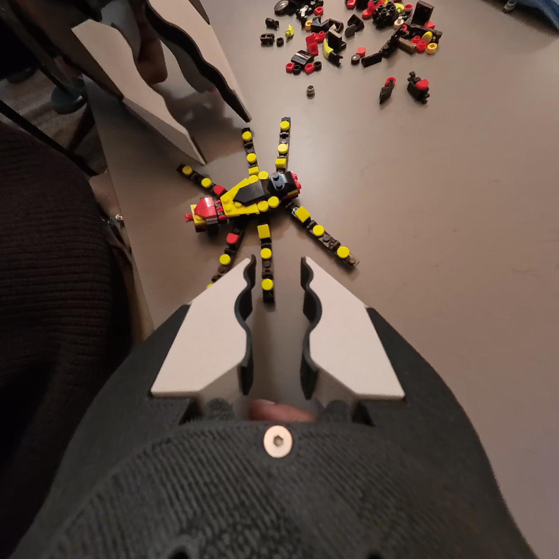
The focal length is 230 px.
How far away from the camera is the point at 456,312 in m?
0.150

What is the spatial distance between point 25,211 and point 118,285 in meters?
0.083

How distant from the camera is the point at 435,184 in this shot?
0.175 m

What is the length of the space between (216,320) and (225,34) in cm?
33.1

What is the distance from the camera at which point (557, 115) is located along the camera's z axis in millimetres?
174

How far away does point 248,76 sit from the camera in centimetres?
23.4

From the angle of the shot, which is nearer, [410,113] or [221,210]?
[221,210]

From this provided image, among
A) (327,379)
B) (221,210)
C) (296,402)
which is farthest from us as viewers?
(221,210)

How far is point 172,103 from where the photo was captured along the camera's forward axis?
9.46 inches

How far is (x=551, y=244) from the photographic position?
151 mm

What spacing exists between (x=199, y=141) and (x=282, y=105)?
84 millimetres

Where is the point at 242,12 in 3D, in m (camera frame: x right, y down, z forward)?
(-0.041, -0.297, 0.261)

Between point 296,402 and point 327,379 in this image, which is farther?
point 296,402

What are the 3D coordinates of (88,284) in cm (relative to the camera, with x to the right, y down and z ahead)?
(-14.4, 0.3, 17.7)

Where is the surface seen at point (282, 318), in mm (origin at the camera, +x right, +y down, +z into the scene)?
(2, 27, 166)

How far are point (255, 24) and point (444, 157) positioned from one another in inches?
9.78

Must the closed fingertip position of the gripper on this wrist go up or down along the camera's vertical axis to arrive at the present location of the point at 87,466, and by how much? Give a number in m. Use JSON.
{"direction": "down", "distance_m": 0.054}

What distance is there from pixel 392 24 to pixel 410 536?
1.146ft

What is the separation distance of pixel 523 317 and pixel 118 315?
0.287 m

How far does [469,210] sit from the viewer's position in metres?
0.166

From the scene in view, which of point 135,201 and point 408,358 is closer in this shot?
point 408,358

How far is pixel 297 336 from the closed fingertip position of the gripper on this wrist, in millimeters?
55

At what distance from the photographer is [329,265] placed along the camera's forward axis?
0.171 meters

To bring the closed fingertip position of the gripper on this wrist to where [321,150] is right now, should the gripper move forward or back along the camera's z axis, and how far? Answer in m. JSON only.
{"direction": "forward", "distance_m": 0.046}

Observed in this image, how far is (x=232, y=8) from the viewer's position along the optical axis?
26.6cm

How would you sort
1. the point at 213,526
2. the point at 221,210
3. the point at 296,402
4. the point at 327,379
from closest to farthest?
the point at 213,526 → the point at 327,379 → the point at 296,402 → the point at 221,210

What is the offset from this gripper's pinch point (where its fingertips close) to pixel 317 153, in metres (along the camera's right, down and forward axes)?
(0.032, -0.092, 0.045)
